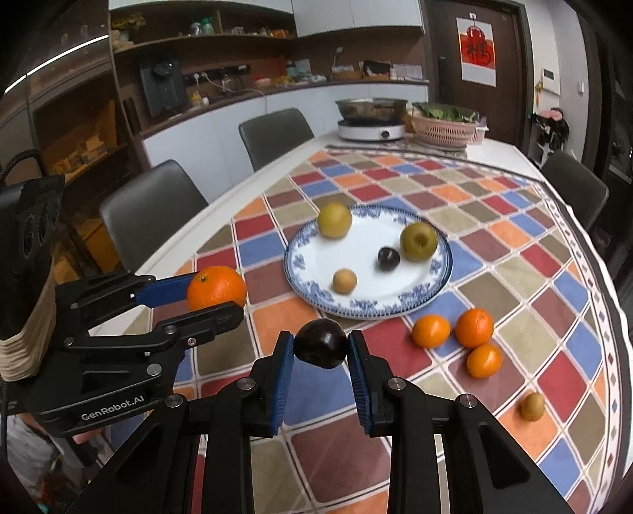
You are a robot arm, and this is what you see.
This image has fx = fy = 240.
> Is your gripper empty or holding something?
Your gripper is holding a dark, shiny round object between its jaws.
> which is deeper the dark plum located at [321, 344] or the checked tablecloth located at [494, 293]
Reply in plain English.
Probably the checked tablecloth.
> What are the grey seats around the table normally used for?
Sitting on
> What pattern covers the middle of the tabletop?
It has a grid of multicoloured square tiles separated by pale lines.
